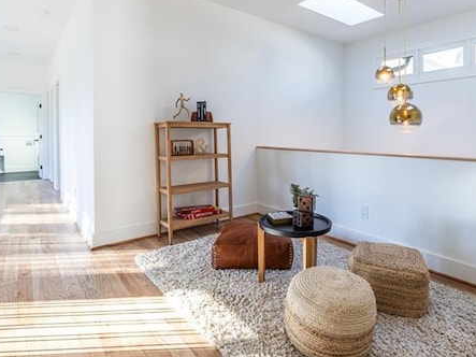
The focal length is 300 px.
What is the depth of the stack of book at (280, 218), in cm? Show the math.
Opposite edges: (267, 219), (292, 216)
True size ~ 19.5 cm
Size in the image = sqrt((292 - 267)**2 + (219 - 216)**2) = 25 px
Distance from the camera = focal length * true size / size in the image = 300 * 19.5 / 25 = 234.0 cm
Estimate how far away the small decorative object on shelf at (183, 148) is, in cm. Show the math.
Opposite edges: (171, 147), (194, 147)
True size ~ 27.4 cm
Size in the image = 194 - 171 = 23 px
Distance from the camera = focal length * true size / size in the image = 300 * 27.4 / 23 = 357.4 cm
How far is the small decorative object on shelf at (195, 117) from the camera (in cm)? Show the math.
Opposite edges: (190, 116), (213, 117)
True size ~ 26.9 cm
Size in the image = sqrt((213 - 190)**2 + (117 - 116)**2) = 23 px
Distance from the camera = focal length * true size / size in the image = 300 * 26.9 / 23 = 350.9 cm
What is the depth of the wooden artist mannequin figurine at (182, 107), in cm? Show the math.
Opposite edges: (180, 92), (175, 119)
True size ~ 33.5 cm
Size in the image = sqrt((180 - 175)**2 + (119 - 92)**2) = 27 px
Distance from the camera = focal length * true size / size in the image = 300 * 33.5 / 27 = 372.2 cm
